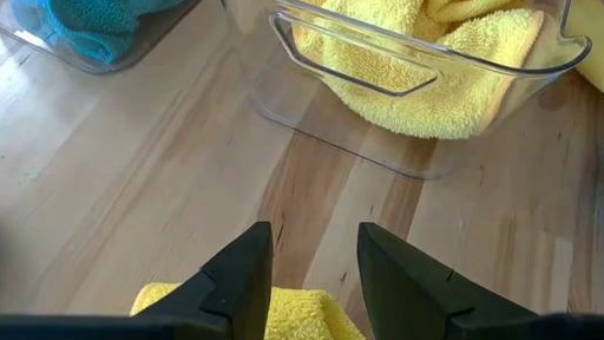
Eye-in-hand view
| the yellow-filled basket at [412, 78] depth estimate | 16.9 centimetres |
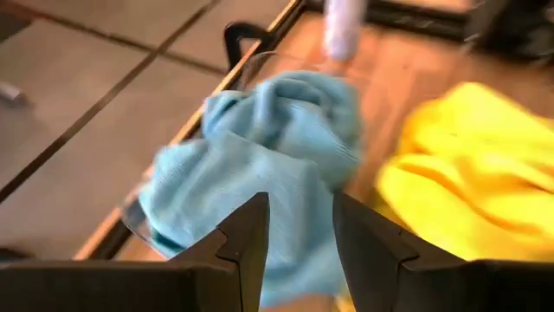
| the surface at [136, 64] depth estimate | 189.3 centimetres |
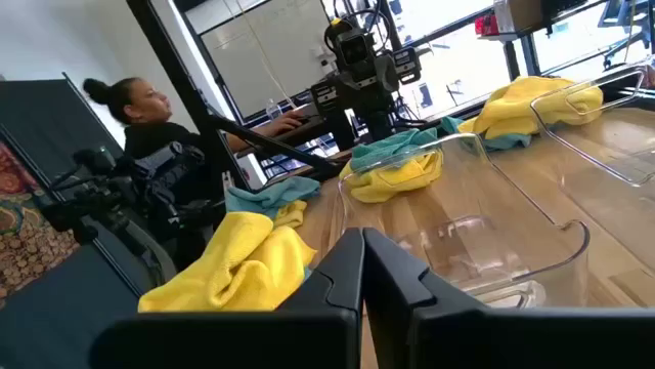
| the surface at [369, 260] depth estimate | 8.7 centimetres |
